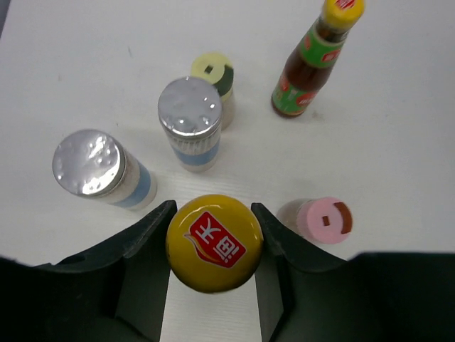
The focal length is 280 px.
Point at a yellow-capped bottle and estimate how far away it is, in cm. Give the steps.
Position in the image: (308, 67)
Edges: (298, 45), (333, 63)
Span in the image = sqrt((333 - 298)^2 + (63 - 45)^2) = 39 px
True span: about 4.0 cm
Depth = focal length * true span / span in the image = 280 * 4.0 / 39 = 28.7 cm
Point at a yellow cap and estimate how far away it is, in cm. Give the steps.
Position in the image: (214, 239)
Edges: (214, 194), (214, 292)
Span in the image = 292 - 194 = 98 px
True span: about 3.3 cm
Depth = focal length * true span / span in the image = 280 * 3.3 / 98 = 9.4 cm
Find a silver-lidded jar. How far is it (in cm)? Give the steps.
Position in the image: (190, 108)
Edges: (161, 123), (220, 123)
Span in the image = 220 - 161 = 59 px
True span: about 5.1 cm
Depth = focal length * true span / span in the image = 280 * 5.1 / 59 = 24.2 cm
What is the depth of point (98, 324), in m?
0.062
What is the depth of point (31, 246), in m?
0.352
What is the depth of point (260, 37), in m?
0.429
